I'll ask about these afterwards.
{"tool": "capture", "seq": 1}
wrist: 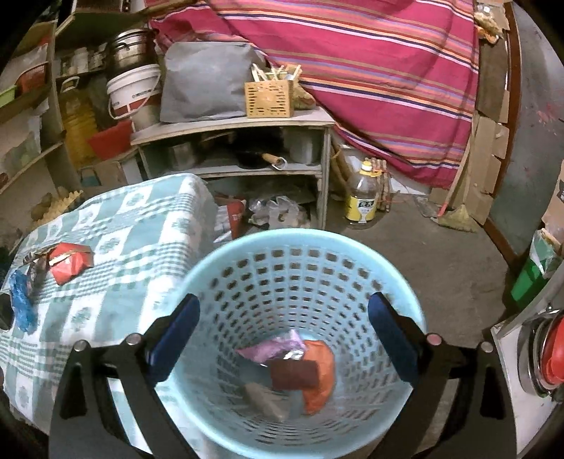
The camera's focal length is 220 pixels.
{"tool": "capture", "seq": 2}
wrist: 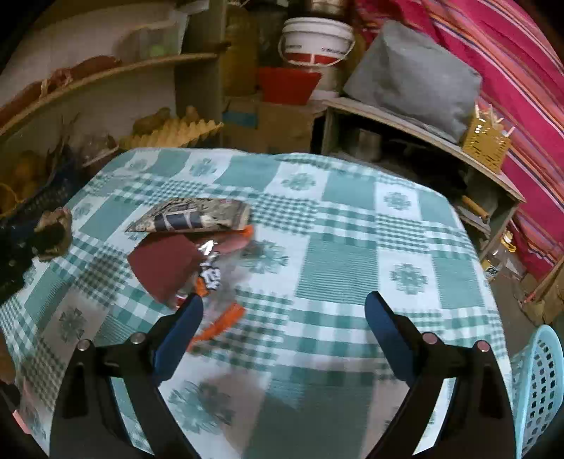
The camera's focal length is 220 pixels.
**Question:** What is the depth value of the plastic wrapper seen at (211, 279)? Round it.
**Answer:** ~0.16 metres

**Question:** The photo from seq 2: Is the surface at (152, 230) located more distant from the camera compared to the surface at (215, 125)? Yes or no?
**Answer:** no

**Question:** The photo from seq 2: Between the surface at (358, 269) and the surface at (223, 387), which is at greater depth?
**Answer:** the surface at (358, 269)

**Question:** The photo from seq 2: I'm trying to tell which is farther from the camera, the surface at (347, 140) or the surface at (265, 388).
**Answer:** the surface at (347, 140)

